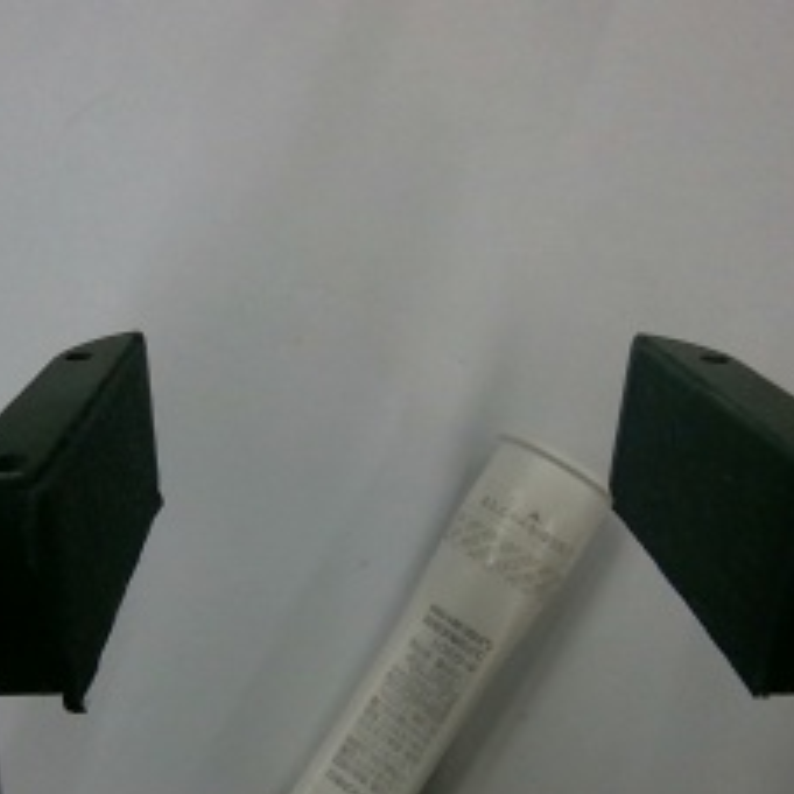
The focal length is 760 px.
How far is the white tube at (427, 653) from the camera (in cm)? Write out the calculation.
Actual span ≈ 2.1 cm
Endpoints: (392, 632), (485, 688)
Span in pixels = √((485 - 392)² + (688 - 632)²) = 109 px
Depth = focal length · actual span / span in pixels = 760 · 2.1 / 109 = 14.6 cm
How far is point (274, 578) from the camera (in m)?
0.171
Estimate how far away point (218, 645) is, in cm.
17.1
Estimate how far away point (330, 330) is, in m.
0.179
